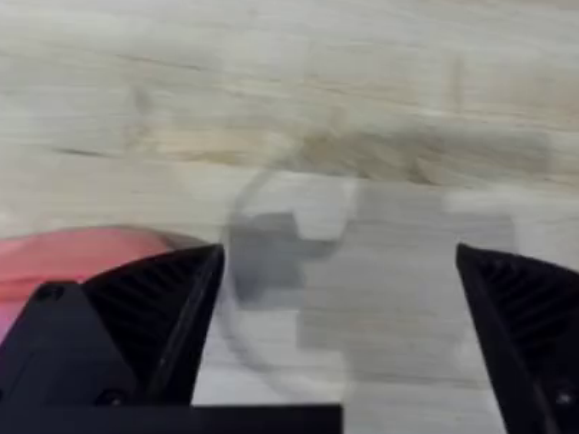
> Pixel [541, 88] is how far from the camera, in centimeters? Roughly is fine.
34 centimeters
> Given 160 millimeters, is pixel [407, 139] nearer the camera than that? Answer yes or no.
no
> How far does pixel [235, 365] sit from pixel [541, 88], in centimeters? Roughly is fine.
28 centimeters
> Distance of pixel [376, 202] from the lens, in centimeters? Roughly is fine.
35 centimeters
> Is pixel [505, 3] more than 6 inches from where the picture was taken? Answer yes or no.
yes
